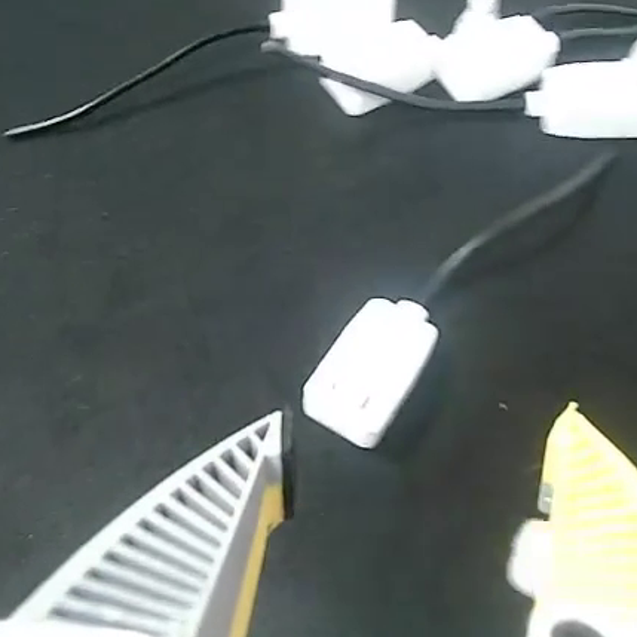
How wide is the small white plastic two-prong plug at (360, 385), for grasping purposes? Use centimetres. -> 3.1 centimetres.
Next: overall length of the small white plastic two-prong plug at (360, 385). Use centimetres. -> 5.6 centimetres.
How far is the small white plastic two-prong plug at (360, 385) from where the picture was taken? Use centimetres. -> 23.3 centimetres.
